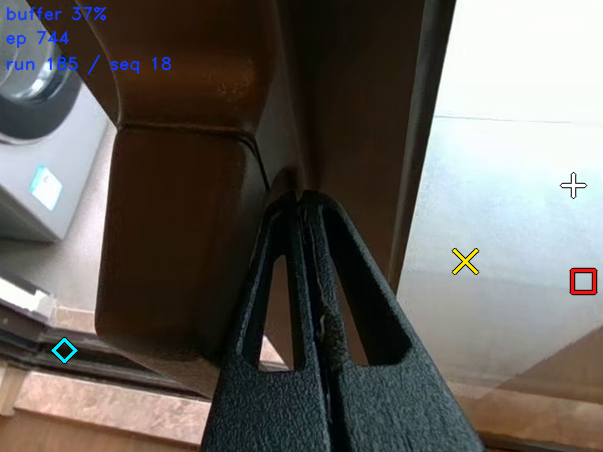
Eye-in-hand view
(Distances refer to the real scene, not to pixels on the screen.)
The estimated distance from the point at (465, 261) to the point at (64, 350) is 963 mm.
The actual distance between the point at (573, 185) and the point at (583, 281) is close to 197 mm.
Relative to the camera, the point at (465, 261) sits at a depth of 1111 mm.
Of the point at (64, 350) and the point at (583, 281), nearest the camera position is the point at (583, 281).
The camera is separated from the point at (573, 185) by 1125 mm.
